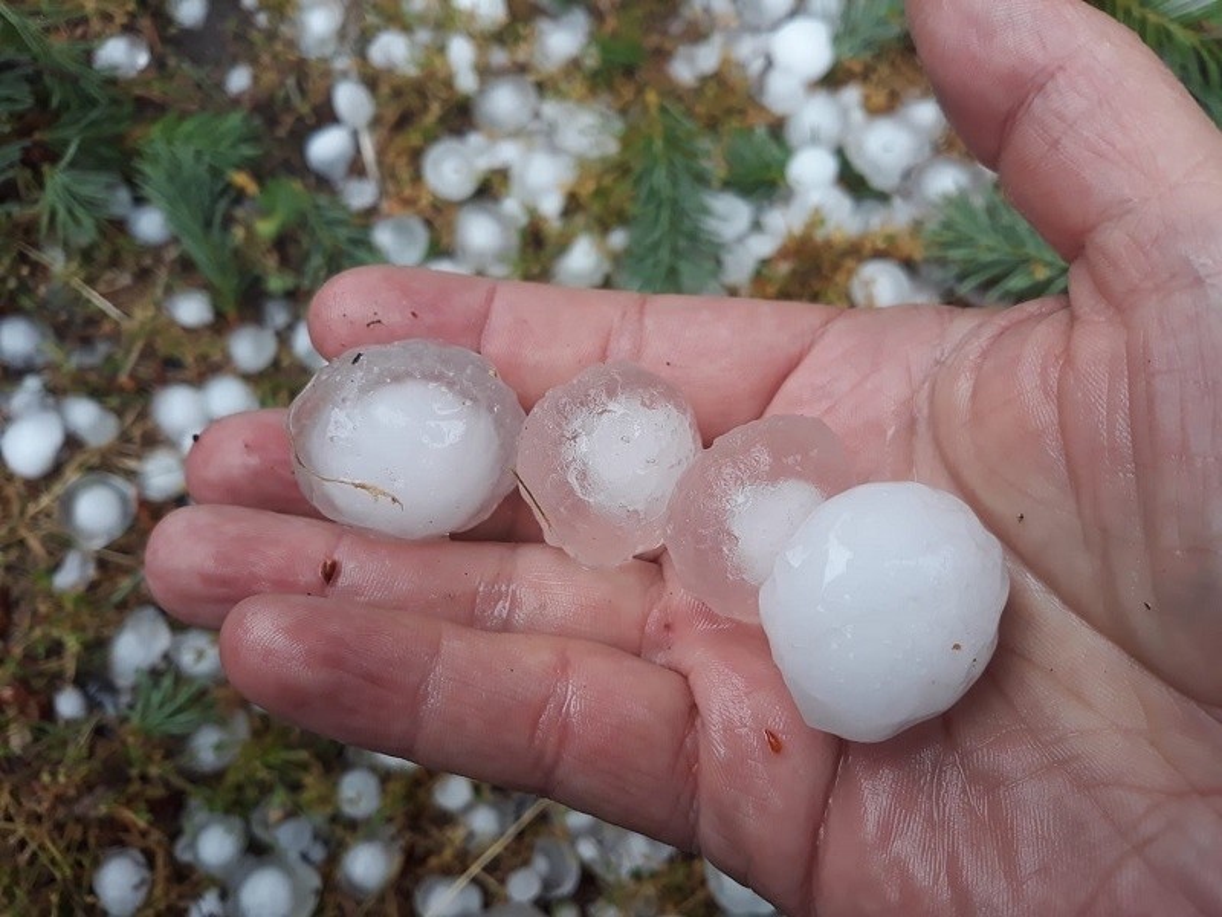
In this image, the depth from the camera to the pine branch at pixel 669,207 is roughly 525 mm.
